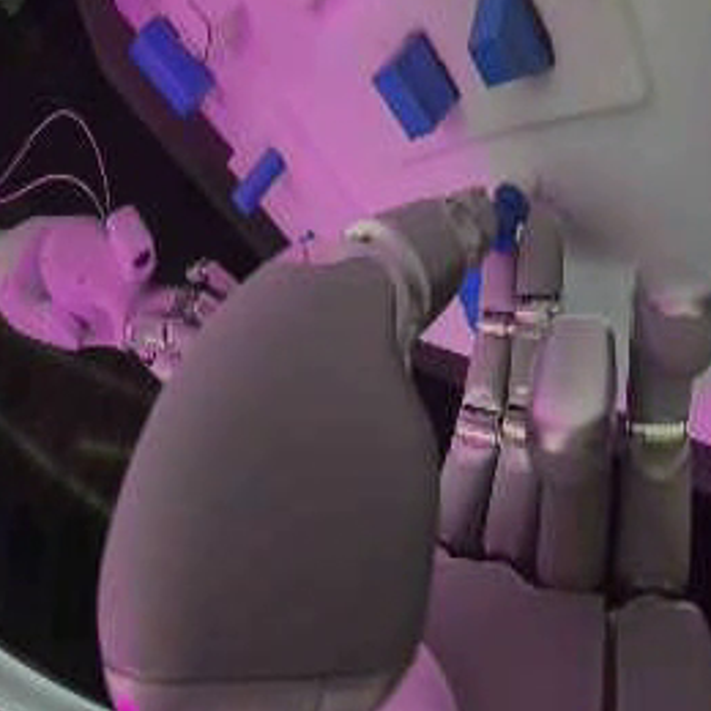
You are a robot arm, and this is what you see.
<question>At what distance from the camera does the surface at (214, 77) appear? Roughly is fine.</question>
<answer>9 inches</answer>
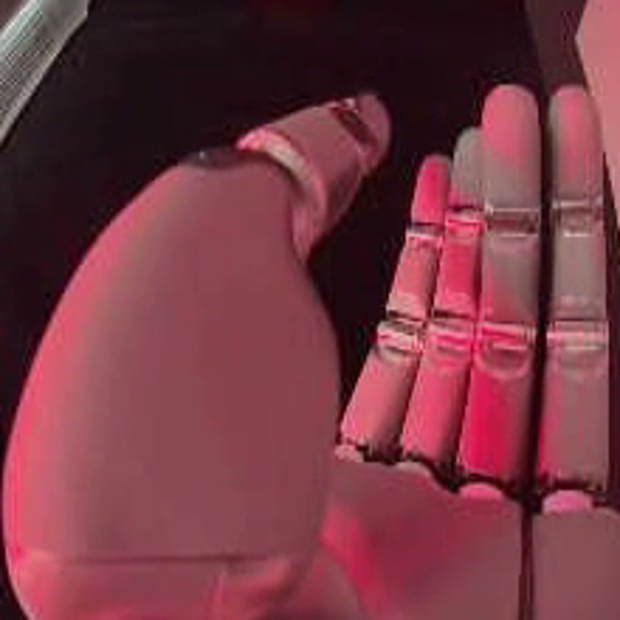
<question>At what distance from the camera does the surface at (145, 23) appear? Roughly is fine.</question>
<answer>42 inches</answer>
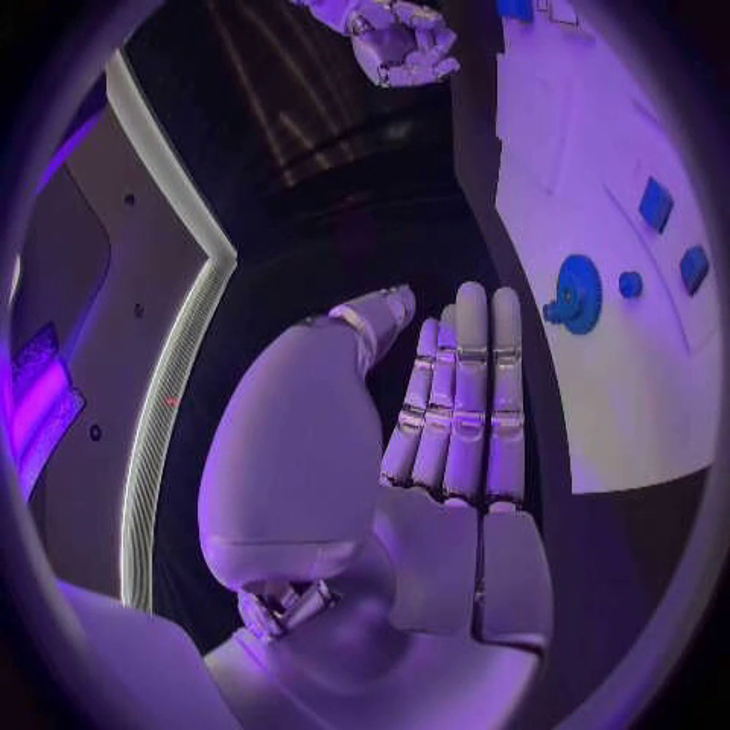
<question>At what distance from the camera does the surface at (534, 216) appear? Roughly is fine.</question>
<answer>8 inches</answer>
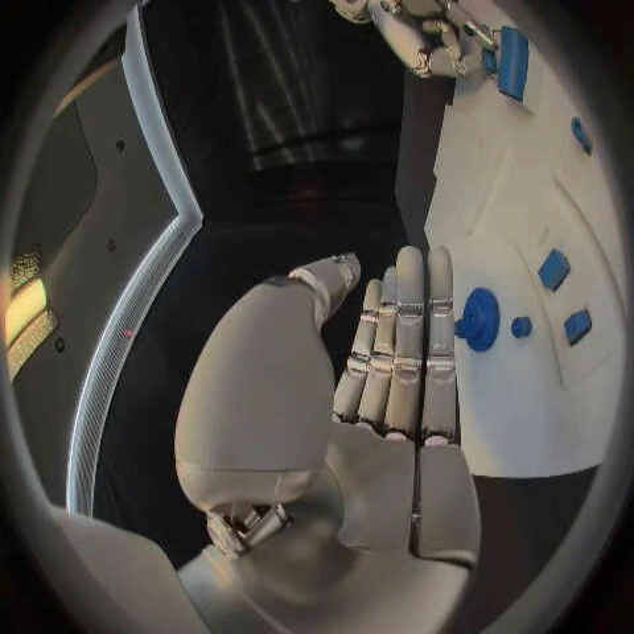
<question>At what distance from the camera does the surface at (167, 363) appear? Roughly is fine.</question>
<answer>33 inches</answer>
